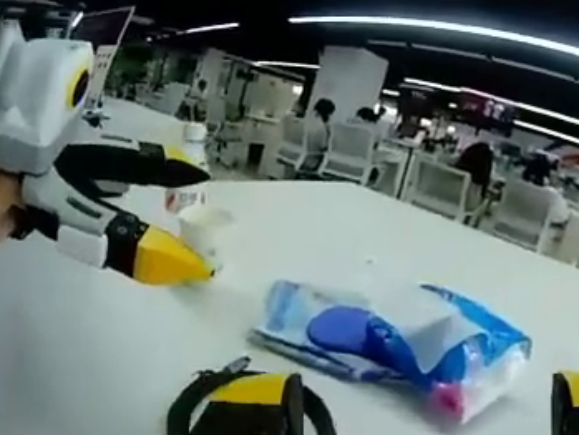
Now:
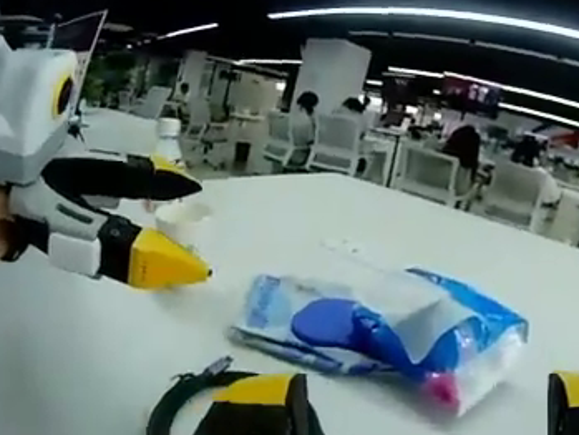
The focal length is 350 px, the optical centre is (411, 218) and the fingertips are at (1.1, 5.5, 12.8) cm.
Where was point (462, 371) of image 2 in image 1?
[468, 383]
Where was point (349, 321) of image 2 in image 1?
[363, 329]
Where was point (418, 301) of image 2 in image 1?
[430, 315]
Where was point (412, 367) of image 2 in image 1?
[421, 376]
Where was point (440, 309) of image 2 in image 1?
[450, 324]
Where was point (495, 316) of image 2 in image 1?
[501, 333]
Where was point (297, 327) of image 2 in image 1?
[313, 333]
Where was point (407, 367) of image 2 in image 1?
[416, 376]
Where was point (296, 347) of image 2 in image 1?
[311, 352]
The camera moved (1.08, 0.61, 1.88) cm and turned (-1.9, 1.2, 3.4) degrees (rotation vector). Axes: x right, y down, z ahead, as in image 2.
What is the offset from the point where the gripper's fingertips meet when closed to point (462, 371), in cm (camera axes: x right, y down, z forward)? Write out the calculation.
Same point in image 1: (468, 383)
Lens distortion: too large to triangulate
Depth ≈ 25.1 cm
Right of the camera ≈ 3.9 cm
Down from the camera ≈ 11.9 cm
From the fingertips = (right, down, depth) - fingertips = (3.9, 11.9, 25.1) - (1.1, 5.5, 12.8) = (2.8, 6.4, 12.3) cm
Between the fingers? no
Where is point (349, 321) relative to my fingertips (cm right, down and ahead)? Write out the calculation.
Same point in image 1: (363, 329)
Lens distortion: too large to triangulate
Depth ≈ 34.8 cm
Right of the camera ≈ -6.5 cm
Down from the camera ≈ 10.7 cm
From the fingertips = (right, down, depth) - fingertips = (-6.5, 10.7, 34.8) - (1.1, 5.5, 12.8) = (-7.6, 5.2, 22.0) cm
Between the fingers? no
